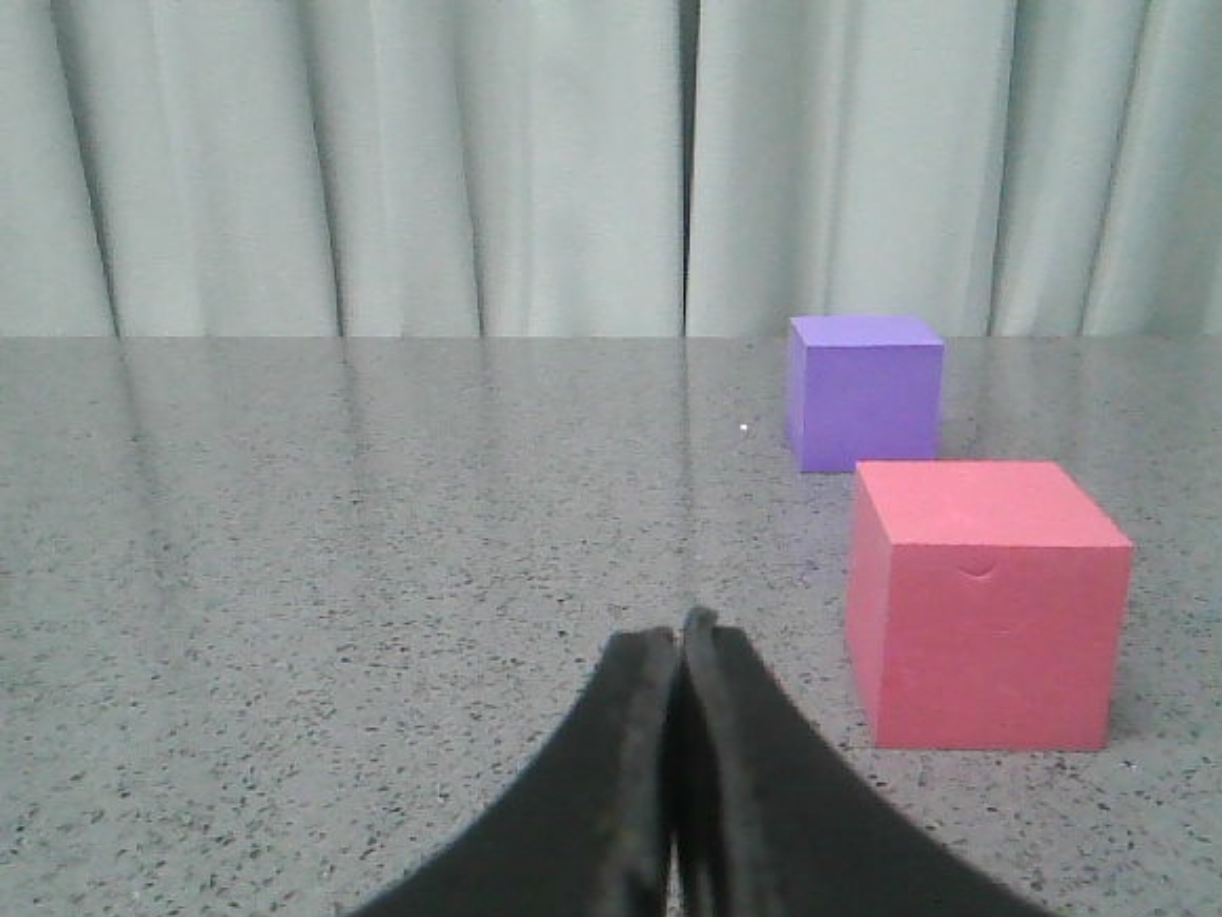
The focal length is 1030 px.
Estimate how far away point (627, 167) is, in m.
0.686
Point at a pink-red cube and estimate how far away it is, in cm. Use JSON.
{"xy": [989, 566], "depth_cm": 25.2}
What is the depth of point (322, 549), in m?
0.390
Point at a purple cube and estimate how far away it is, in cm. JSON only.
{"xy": [863, 369], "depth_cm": 44.9}
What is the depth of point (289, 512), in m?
0.425
